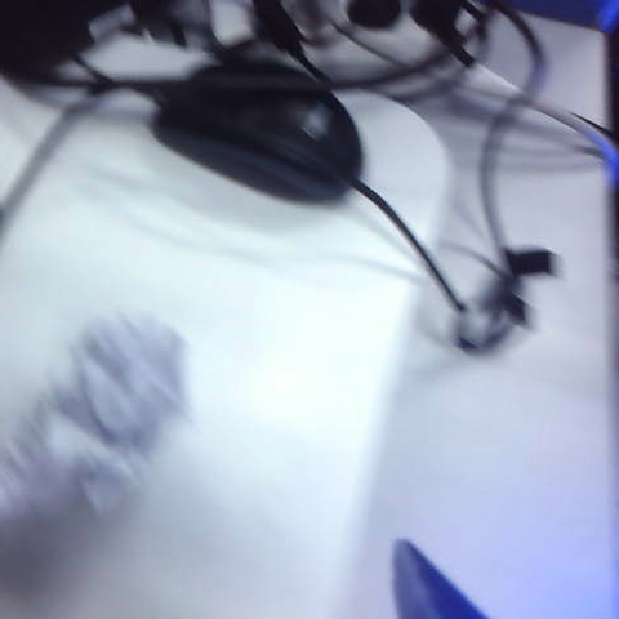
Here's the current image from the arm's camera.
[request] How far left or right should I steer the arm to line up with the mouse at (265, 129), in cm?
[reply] right 2.6 cm
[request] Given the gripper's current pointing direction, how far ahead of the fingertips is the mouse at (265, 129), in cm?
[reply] 20.8 cm
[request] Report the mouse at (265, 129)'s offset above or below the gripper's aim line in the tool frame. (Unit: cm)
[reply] up 2.2 cm
